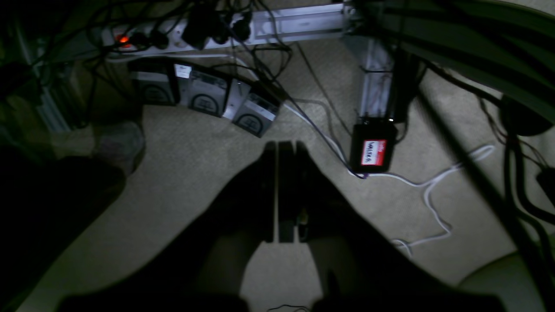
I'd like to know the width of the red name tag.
5.8 cm
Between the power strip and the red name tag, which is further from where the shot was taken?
The red name tag
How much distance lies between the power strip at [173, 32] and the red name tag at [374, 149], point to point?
50.9 cm
